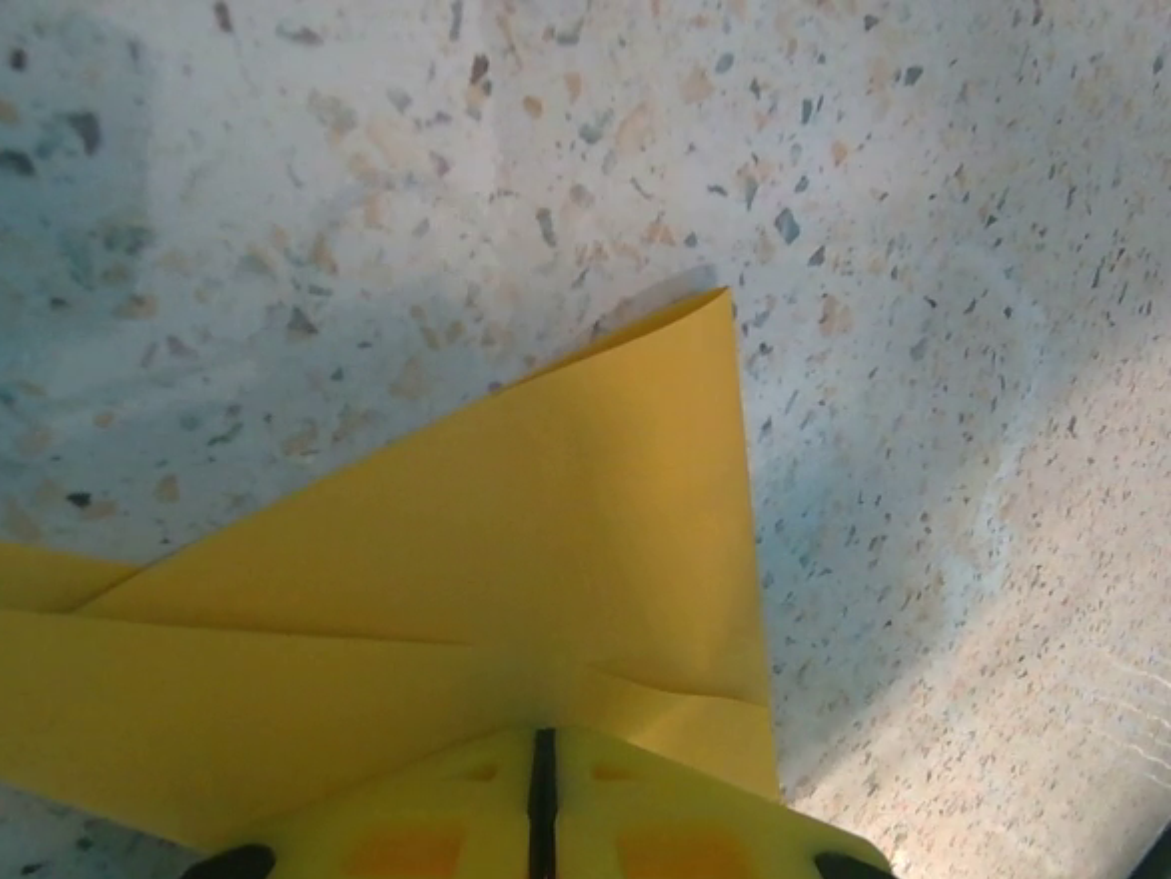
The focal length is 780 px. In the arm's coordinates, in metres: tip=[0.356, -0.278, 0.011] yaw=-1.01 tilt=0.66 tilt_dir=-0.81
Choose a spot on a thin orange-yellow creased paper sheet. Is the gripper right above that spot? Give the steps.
Thin orange-yellow creased paper sheet: pixel (538, 560)
Going straight down, the gripper lands at: (535, 758)
Offset right in the picture ≈ 0.000 m
Offset up in the picture ≈ 0.027 m
Picture right, in the arm's axes = (cos(yaw), sin(yaw)) = (cos(-1.01), sin(-1.01)) = (0.532, -0.847)
Picture up, in the arm's axes = (-sin(yaw), cos(yaw)) = (0.847, 0.532)
Move = offset right × picture right + offset up × picture up = 0.000 × (0.532, -0.847) + 0.027 × (0.847, 0.532) = (0.023, 0.014) m
Goal = tip + move = (0.356, -0.278) + (0.023, 0.014) = (0.379, -0.264) m
Distance to move = √(0.023² + 0.014²) = 0.027 m
Lined up (within 0.02 m)? 0.027 ≥ 0.02, so no
